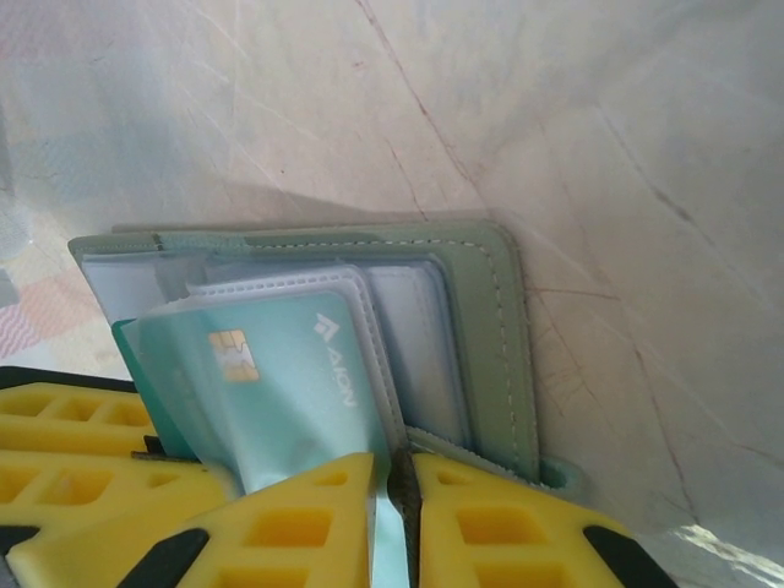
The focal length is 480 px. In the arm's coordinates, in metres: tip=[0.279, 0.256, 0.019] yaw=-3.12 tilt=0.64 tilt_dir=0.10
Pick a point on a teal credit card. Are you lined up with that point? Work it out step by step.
Teal credit card: pixel (288, 369)
Going straight down, the gripper lands at: (393, 477)
Offset right in the image ≈ -0.020 m
Offset up in the image ≈ 0.020 m
Image right, in the arm's axes = (cos(yaw), sin(yaw)) = (cos(-3.12), sin(-3.12)) = (-1.000, -0.022)
Image up, in the arm's axes = (-sin(yaw), cos(yaw)) = (0.022, -1.000)
Move = offset right · image right + offset up · image up = -0.020 · (-1.000, -0.022) + 0.020 · (0.022, -1.000) = (0.020, -0.020) m
Target = tip + move = (0.279, 0.256) + (0.020, -0.020) = (0.299, 0.236) m
Length of the move = √(0.020² + (-0.020)²) = 0.028 m
Lined up (within 0.02 m)? 0.028 ≥ 0.02, so no
